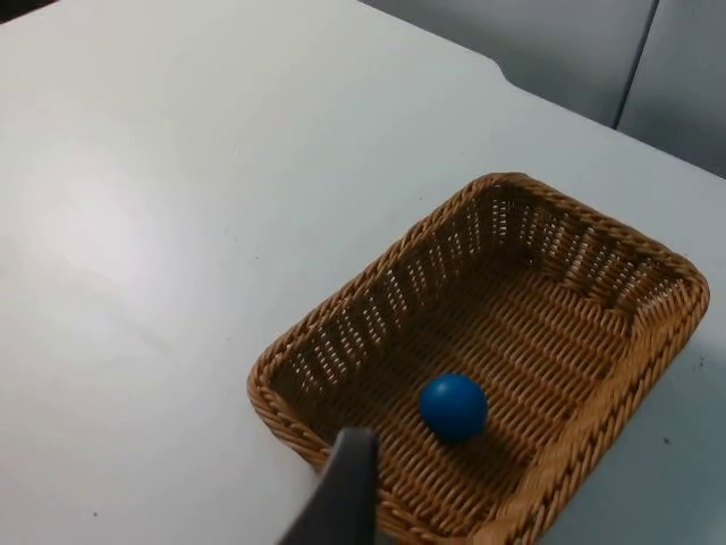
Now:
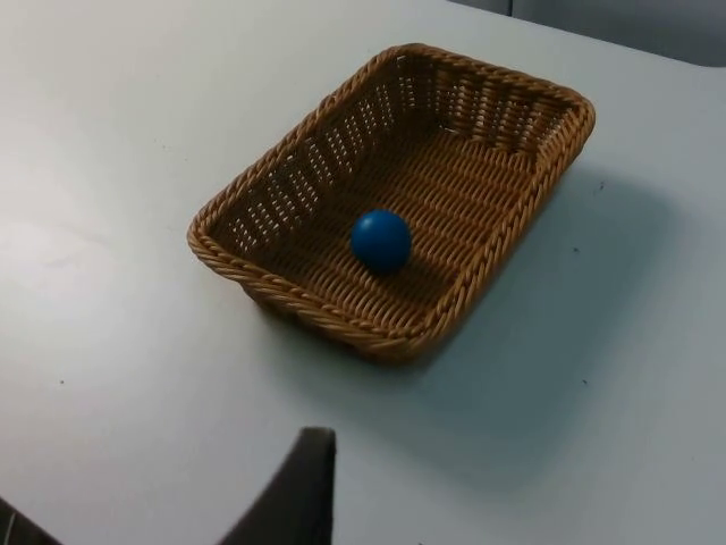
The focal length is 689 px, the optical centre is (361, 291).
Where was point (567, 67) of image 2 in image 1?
[676, 206]
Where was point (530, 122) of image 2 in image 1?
[632, 280]
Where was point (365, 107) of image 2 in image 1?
[453, 236]
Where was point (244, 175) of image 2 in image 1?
[317, 311]
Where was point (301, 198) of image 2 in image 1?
[372, 334]
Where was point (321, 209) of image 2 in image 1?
[391, 346]
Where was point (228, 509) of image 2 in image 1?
out of view
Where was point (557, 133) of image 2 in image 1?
[662, 302]
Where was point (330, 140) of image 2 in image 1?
[412, 273]
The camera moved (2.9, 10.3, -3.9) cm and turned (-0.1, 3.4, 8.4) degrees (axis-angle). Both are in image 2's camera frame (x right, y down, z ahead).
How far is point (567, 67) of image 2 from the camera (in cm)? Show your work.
Match in image 1: (676, 206)
Lens distortion: small
Without the rotation = (676, 206) rotated by (0.1, -3.4, -8.4) degrees = (613, 166)
Disparity in y = 166 - 67 = 99 px
Pixels from centre = 166 - 291 = -125 px
Depth = (focal length × move down - pixels from centre × move ahead) / disparity = (689 × 10.3 - (-125) × (-3.9)) / 99 = (7096.7 - 487.5) / 99 = 6609.2 / 99 = 66.8 cm
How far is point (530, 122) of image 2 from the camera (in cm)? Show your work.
Match in image 1: (632, 280)
Lens distortion: small
Without the rotation = (632, 280) rotated by (0.1, -3.4, -8.4) degrees = (582, 243)
Disparity in y = 243 - 122 = 121 px
Pixels from centre = 243 - 291 = -48 px
Depth = (focal length × move down - pixels from centre × move ahead) / disparity = (689 × 10.3 - (-48) × (-3.9)) / 121 = (7096.7 - 187.2) / 121 = 6909.5 / 121 = 57.1 cm
